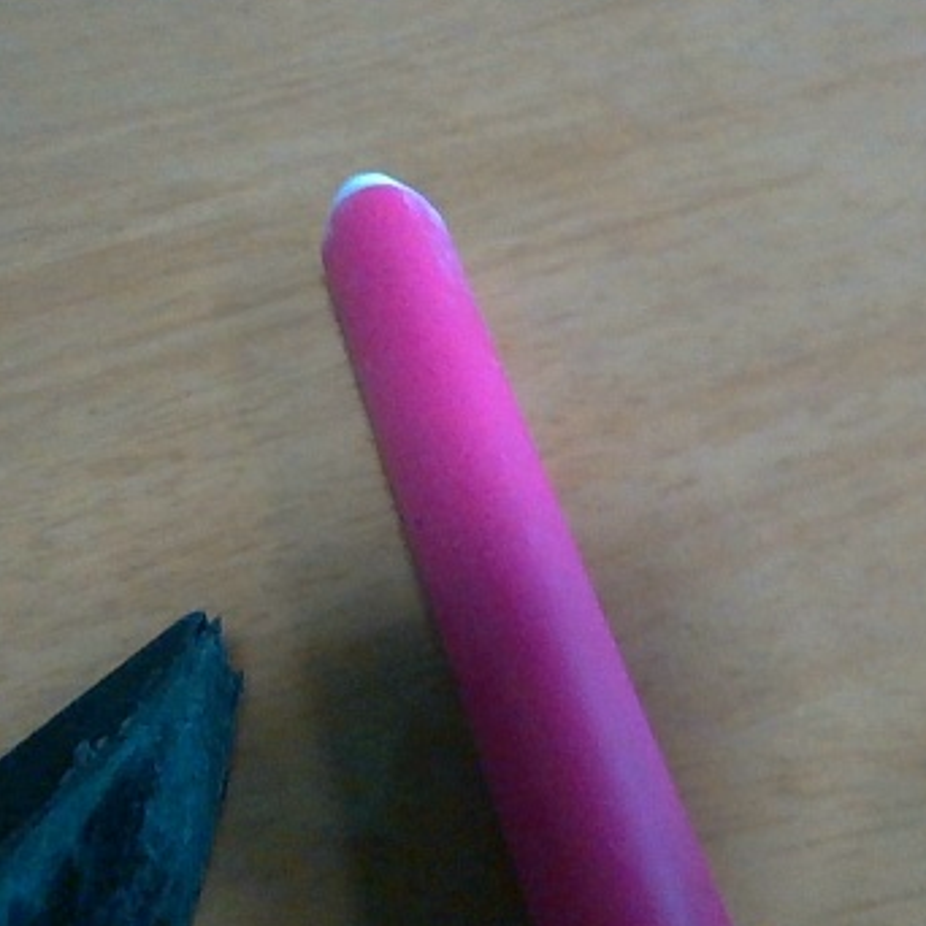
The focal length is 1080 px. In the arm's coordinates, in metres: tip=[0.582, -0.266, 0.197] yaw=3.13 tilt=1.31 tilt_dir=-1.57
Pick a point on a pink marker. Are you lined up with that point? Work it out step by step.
Pink marker: pixel (510, 653)
Going straight down, the gripper lands at: (652, 706)
Error right in the image: about -0.013 m
Error up in the image: about -0.001 m
Image right, in the arm's axes = (cos(yaw), sin(yaw)) = (cos(3.13), sin(3.13)) = (-1.000, 0.012)
Image up, in the arm's axes = (-sin(yaw), cos(yaw)) = (-0.012, -1.000)
Move = error right * image right + error up * image up = -0.013 * (-1.000, 0.012) + (-0.001) * (-0.012, -1.000) = (0.013, 0.001) m
Goal = tip + move = (0.582, -0.266) + (0.013, 0.001) = (0.595, -0.265) m
Distance to move = sqrt(0.013^2 + 0.001^2) = 0.013 m
Lined up (within 0.02 m)? 0.013 < 0.02, so yes
